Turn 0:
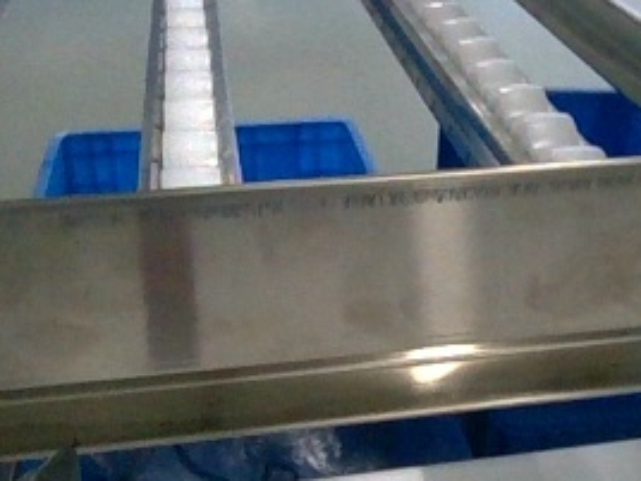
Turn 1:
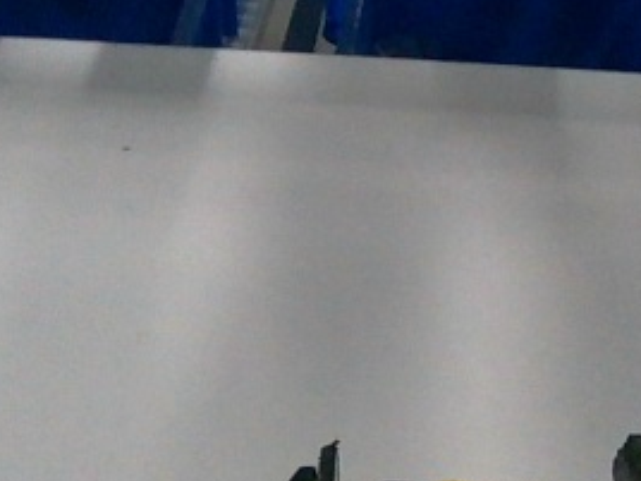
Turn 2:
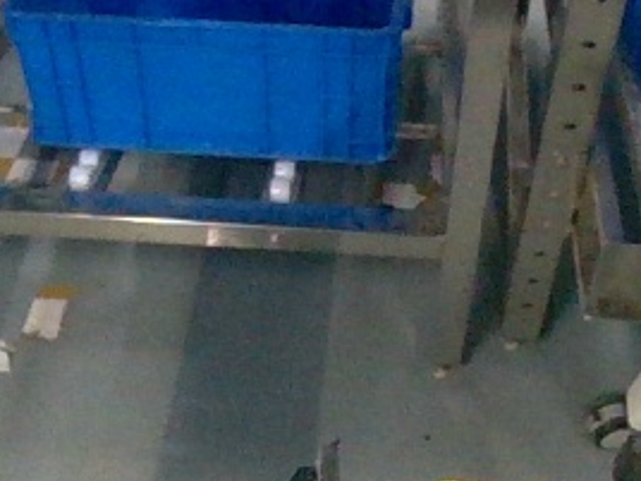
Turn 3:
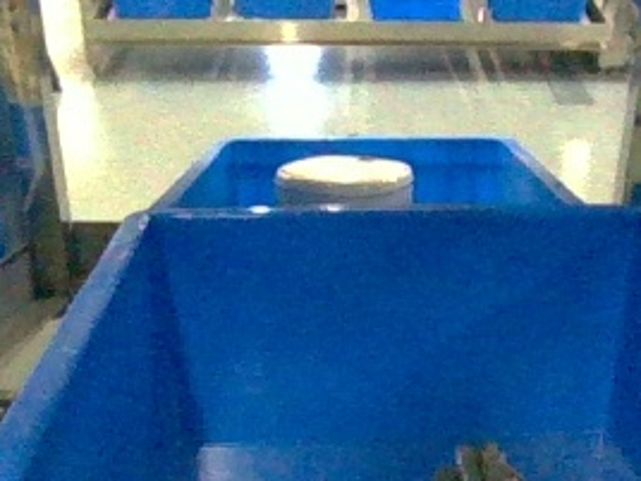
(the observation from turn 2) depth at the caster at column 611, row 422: 109.6 centimetres
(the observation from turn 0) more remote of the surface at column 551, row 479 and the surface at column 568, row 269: the surface at column 551, row 479
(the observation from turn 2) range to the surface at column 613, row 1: 83.9 centimetres
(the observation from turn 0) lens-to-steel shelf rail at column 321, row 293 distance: 30.9 centimetres
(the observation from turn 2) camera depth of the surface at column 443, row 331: 114.8 centimetres
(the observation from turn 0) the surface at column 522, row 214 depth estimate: 30.3 centimetres
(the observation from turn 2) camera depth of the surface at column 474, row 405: 118.7 centimetres
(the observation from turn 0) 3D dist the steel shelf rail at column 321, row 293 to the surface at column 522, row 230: 6.7 centimetres
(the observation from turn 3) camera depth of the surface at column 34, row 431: 34.8 centimetres
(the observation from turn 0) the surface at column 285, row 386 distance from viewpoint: 33.3 centimetres
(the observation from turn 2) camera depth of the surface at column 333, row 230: 103.7 centimetres
